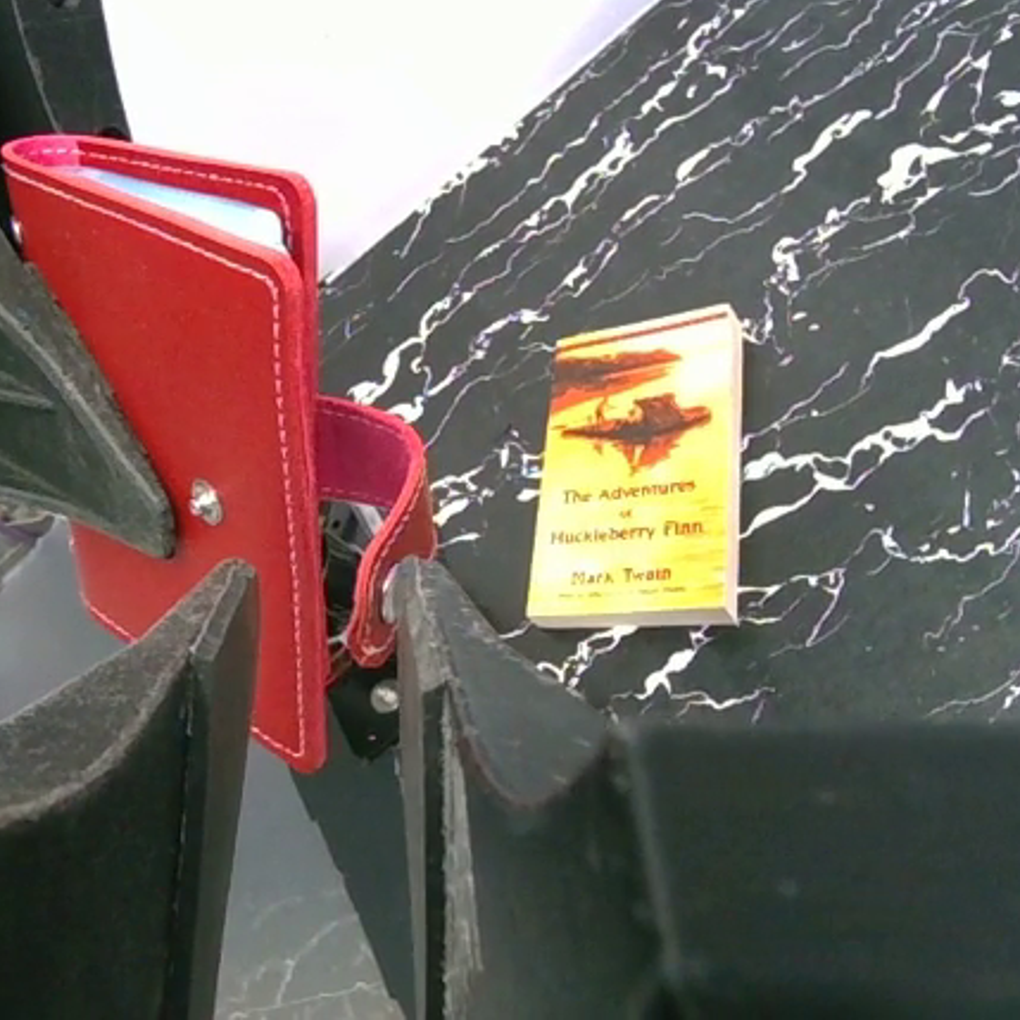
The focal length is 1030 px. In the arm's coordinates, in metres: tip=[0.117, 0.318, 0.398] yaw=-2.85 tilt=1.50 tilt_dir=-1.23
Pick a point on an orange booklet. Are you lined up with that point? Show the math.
Orange booklet: at (638, 495)
Spot straight below the gripper: (867, 956)
Error right in the image ≈ -0.049 m
Error up in the image ≈ 0.226 m
Image right, in the arm's axes = (cos(yaw), sin(yaw)) = (cos(-2.85), sin(-2.85)) = (-0.958, -0.287)
Image up, in the arm's axes = (-sin(yaw), cos(yaw)) = (0.287, -0.958)
Move = error right × image right + error up × image up = -0.049 × (-0.958, -0.287) + 0.226 × (0.287, -0.958) = (0.112, -0.202) m
Target = tip + move = (0.117, 0.318) + (0.112, -0.202) = (0.229, 0.116) m
Distance to move = √(0.112² + (-0.202)²) = 0.231 m
Lined up (within 0.02 m)? 0.231 ≥ 0.02, so no
